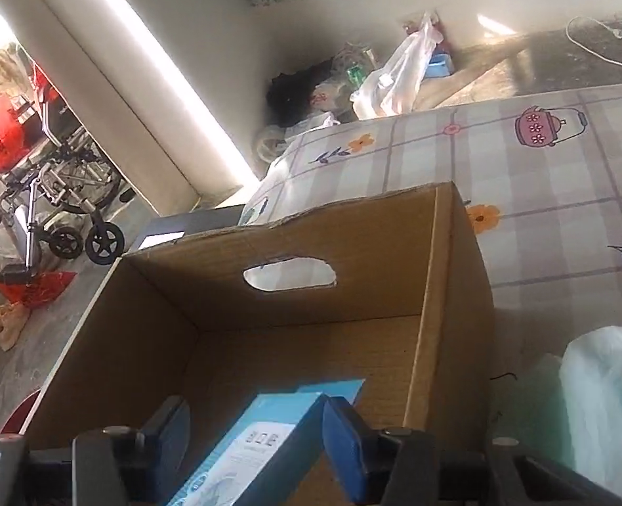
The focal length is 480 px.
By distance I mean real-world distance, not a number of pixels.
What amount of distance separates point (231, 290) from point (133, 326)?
0.313ft

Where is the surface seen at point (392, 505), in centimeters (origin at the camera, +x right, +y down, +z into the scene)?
(1.3, 3.7, 6.6)

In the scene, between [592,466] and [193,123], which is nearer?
[592,466]

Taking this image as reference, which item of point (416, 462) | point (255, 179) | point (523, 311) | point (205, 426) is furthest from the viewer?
point (255, 179)

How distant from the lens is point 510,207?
41.6cm

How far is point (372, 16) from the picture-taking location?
162.6 cm

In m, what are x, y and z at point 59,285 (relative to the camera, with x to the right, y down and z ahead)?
(-1.010, 0.120, 1.812)

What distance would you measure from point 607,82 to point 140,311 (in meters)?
1.354

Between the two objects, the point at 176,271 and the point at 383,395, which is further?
the point at 176,271

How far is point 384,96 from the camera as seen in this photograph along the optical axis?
1479 millimetres

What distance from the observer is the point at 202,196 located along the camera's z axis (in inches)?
68.56

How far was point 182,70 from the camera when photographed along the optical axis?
4.593ft

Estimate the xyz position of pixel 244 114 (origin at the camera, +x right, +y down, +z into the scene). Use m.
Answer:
(-0.217, -0.471, 1.625)

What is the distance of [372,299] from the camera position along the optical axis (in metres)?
0.385

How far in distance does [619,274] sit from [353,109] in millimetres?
1380

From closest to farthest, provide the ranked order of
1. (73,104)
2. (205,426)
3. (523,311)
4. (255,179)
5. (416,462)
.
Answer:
1. (416,462)
2. (523,311)
3. (205,426)
4. (73,104)
5. (255,179)

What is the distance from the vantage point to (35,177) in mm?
1631

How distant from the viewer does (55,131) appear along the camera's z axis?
1.579 meters

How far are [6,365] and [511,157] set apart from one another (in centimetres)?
195.1

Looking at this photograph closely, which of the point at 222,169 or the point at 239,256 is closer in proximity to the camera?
the point at 239,256

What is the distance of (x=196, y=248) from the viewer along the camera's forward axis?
399 mm

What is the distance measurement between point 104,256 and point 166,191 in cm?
35.1

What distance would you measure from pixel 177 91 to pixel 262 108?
0.353 metres
